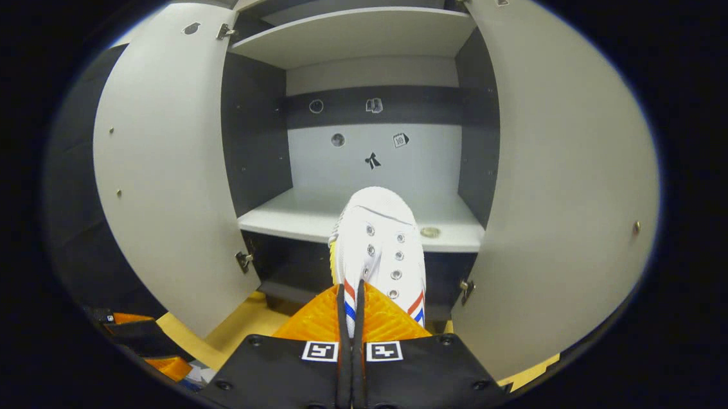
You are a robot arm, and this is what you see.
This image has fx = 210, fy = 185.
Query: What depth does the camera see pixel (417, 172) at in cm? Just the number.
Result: 52.8
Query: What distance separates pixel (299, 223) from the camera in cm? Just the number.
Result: 36.8
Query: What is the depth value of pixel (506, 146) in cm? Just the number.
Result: 21.6
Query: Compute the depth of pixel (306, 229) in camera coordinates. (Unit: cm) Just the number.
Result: 34.1
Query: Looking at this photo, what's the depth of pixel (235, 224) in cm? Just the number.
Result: 37.1
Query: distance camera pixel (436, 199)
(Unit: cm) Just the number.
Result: 49.3
